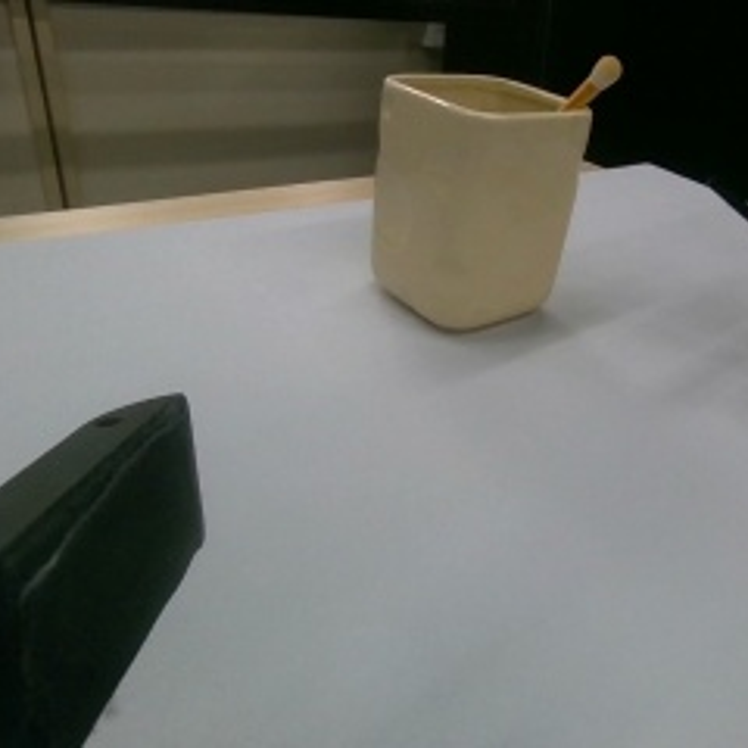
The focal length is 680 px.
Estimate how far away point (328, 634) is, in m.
0.194
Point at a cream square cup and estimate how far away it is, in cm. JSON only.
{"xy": [484, 148], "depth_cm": 29.1}
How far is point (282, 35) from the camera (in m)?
1.518
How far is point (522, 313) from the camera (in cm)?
36.5
